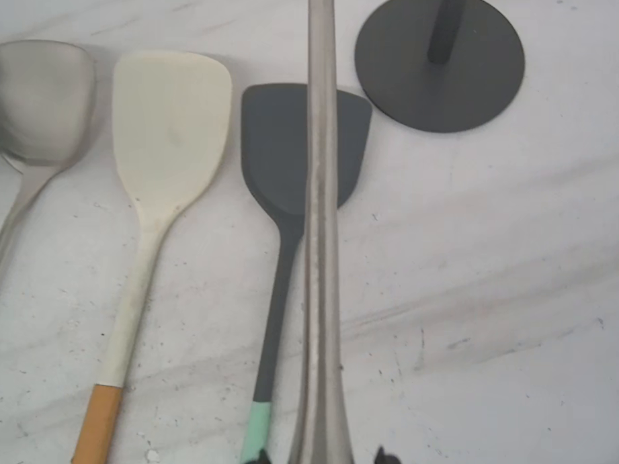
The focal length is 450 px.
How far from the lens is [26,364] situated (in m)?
0.32

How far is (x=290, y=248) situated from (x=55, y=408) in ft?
0.60

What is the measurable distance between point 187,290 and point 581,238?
11.17 inches

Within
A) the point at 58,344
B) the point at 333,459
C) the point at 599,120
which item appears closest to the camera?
the point at 333,459

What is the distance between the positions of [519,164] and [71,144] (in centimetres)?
34.8

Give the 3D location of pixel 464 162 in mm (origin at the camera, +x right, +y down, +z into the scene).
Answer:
(119, -50, 346)

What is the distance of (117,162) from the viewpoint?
0.35 meters

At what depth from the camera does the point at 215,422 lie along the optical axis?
0.966ft

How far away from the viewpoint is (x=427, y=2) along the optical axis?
0.40 meters

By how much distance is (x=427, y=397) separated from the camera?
290mm

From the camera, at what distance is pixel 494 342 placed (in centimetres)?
29.8

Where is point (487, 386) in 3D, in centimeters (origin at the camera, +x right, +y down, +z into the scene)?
(11.5, 9.3, 28.9)

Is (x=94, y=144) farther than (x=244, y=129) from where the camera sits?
Yes

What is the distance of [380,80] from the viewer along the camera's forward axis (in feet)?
1.23

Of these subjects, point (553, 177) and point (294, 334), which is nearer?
point (294, 334)

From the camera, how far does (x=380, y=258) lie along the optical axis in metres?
0.32

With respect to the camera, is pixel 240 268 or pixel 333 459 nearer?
pixel 333 459

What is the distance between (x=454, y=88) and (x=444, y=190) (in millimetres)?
86

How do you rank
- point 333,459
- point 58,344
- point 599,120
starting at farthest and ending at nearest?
point 599,120 > point 58,344 > point 333,459

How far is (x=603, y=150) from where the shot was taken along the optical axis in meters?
0.34

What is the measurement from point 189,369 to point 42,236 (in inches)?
6.06

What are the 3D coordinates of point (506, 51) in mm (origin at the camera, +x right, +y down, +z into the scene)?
(166, -142, 375)
